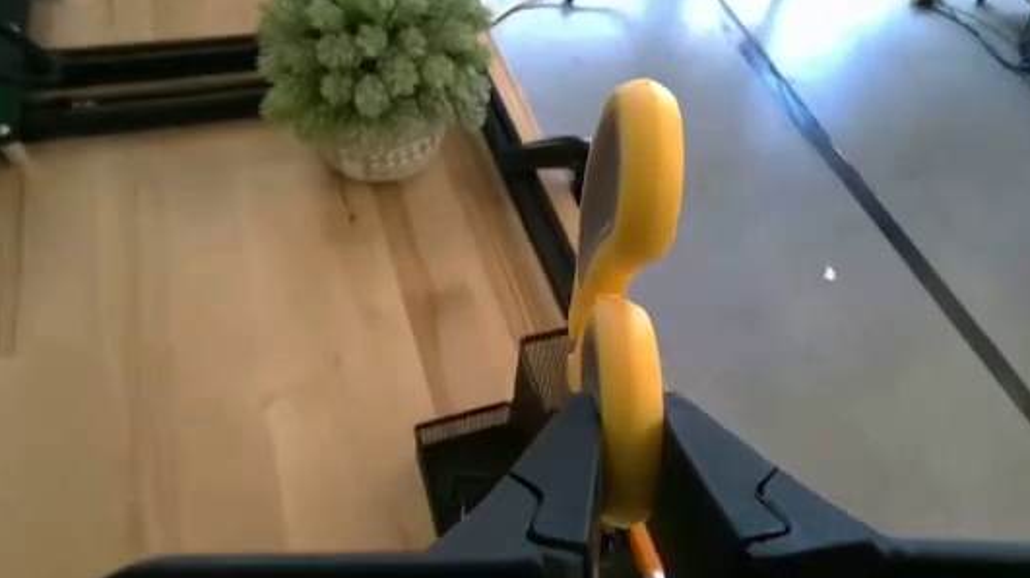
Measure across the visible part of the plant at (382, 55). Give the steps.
Real span ≈ 13.5 cm
Edge pixels: (260, 55), (487, 55)
Apparent span = 487 - 260 = 227 px
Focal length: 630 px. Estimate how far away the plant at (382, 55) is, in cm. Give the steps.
Distance = focal length · real span / apparent span = 630 · 13.5 / 227 = 37.5 cm
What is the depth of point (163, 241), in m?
0.399
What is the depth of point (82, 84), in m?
0.444
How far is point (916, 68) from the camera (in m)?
2.276
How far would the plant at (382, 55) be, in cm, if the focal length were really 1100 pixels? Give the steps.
Distance = focal length · real span / apparent span = 1100 · 13.5 / 227 = 65.4 cm
